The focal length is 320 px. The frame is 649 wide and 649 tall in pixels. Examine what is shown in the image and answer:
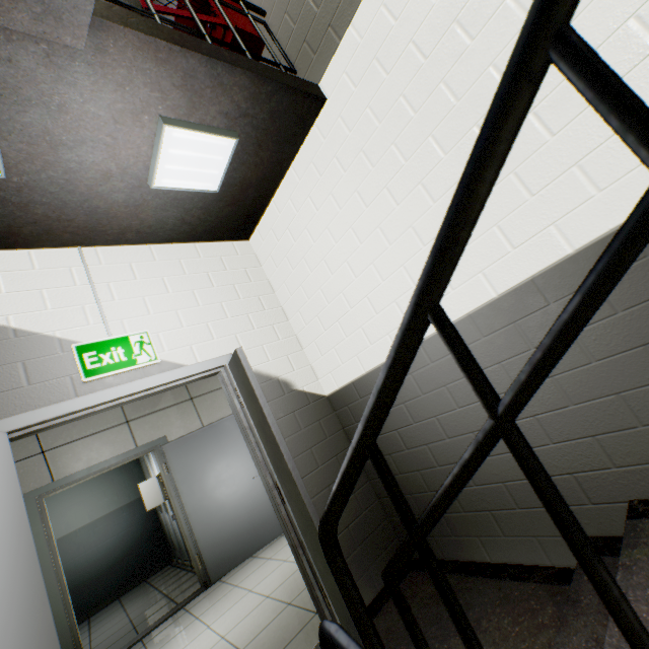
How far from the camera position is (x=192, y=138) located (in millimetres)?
2100

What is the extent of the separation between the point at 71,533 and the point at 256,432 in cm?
716

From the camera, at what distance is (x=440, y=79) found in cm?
180

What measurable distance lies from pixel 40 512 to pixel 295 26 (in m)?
5.82

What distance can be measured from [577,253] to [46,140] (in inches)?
110

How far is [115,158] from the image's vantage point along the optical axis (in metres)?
2.03

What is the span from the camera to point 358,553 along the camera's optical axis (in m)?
2.56

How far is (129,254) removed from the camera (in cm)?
271

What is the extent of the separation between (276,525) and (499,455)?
429cm

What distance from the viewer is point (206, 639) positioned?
316 centimetres

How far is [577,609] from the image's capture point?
54.4 inches

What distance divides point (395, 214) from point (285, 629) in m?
3.36

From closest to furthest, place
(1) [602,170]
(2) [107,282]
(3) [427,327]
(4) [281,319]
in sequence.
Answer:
(3) [427,327] < (1) [602,170] < (2) [107,282] < (4) [281,319]

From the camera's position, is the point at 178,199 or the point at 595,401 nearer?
the point at 595,401

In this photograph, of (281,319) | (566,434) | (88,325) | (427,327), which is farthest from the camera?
(281,319)

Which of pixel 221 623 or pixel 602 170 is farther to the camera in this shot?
pixel 221 623

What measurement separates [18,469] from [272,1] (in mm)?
5771

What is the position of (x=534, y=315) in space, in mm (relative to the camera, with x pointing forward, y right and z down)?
(1708, 1108, -45)

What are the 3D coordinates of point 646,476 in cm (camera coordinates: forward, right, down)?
(151, 150, 71)

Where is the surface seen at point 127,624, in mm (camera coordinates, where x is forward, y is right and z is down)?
(4785, -2908, 4419)

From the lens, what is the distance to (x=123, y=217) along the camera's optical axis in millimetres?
2463

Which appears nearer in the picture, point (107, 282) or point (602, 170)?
point (602, 170)

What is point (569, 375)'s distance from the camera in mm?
1651
